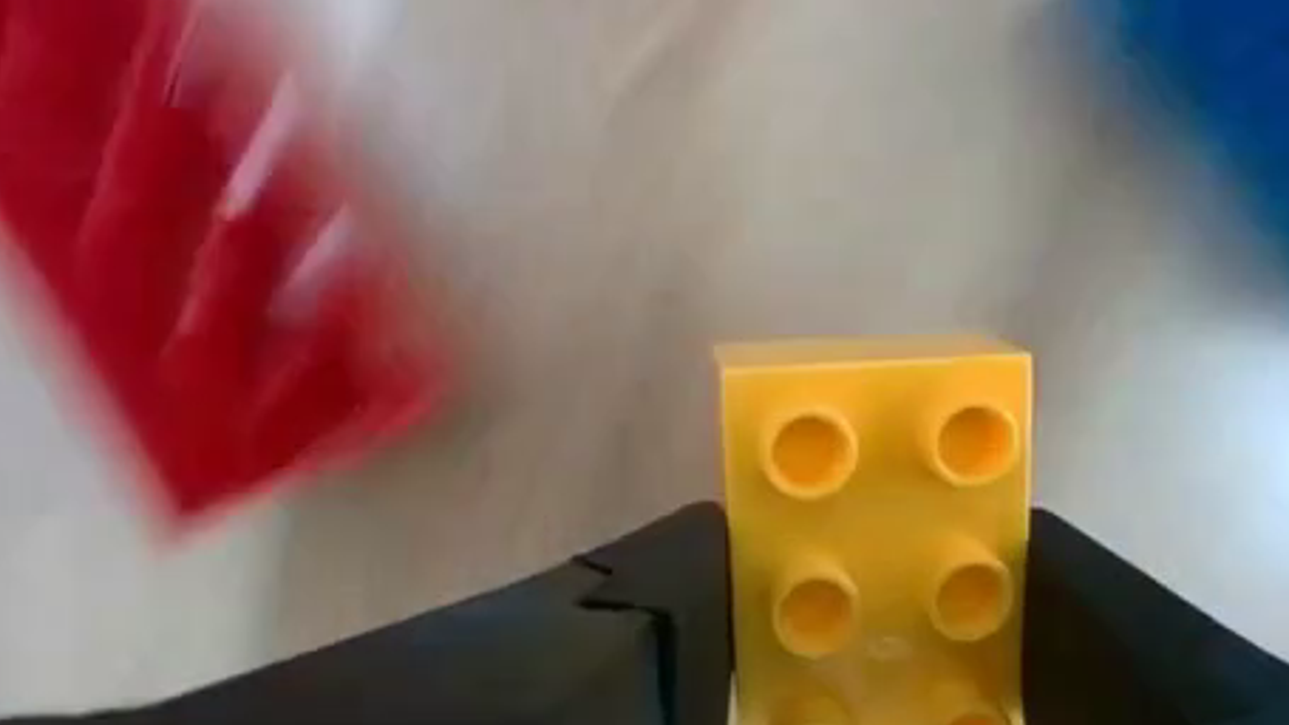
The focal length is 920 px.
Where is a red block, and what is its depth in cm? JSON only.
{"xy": [131, 131], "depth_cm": 10.8}
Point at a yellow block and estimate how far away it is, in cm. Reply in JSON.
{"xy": [873, 437], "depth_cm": 9.1}
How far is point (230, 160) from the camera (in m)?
0.11
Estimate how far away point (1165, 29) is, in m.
0.12
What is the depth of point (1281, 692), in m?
0.06
